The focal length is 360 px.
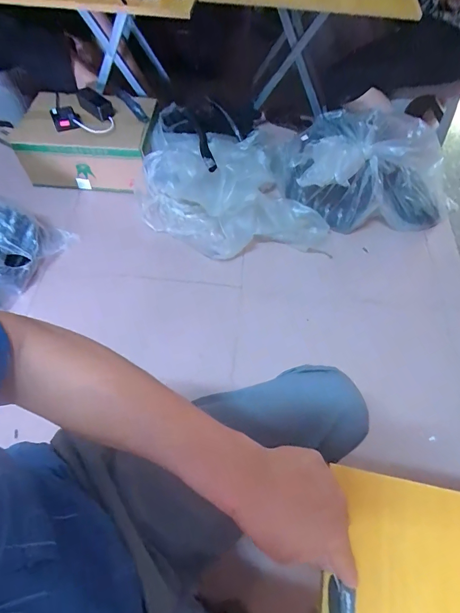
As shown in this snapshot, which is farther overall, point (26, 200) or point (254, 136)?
point (26, 200)

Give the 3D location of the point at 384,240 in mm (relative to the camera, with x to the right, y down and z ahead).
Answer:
(503, -215, 1188)

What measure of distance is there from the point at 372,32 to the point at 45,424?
4.766 feet

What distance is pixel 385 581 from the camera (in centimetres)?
34.8

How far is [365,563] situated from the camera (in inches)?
13.93

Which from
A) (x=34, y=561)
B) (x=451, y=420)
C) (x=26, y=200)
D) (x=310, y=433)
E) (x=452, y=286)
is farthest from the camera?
(x=26, y=200)

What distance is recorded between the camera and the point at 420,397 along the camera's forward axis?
3.438 ft

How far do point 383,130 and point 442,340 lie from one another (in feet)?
2.149

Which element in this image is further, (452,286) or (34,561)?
(452,286)

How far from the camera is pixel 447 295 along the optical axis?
110.2 cm

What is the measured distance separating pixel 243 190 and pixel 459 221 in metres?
0.764

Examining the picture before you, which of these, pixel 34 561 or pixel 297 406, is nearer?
pixel 34 561

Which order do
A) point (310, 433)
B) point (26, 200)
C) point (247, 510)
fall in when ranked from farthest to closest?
1. point (26, 200)
2. point (310, 433)
3. point (247, 510)

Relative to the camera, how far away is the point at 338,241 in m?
1.165

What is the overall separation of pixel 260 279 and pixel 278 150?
509 millimetres

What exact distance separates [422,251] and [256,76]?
0.992 metres

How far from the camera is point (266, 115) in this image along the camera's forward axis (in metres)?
1.407

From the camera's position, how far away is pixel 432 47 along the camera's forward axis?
115.0 cm

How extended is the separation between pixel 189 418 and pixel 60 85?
1.510 meters

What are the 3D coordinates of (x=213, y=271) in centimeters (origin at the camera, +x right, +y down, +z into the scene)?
(-5.2, -10.8, 112.9)

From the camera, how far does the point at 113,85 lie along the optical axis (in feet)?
4.187

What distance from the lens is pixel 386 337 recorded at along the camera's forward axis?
1.116 metres

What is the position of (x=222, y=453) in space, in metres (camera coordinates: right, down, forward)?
(-0.006, 0.121, 0.298)
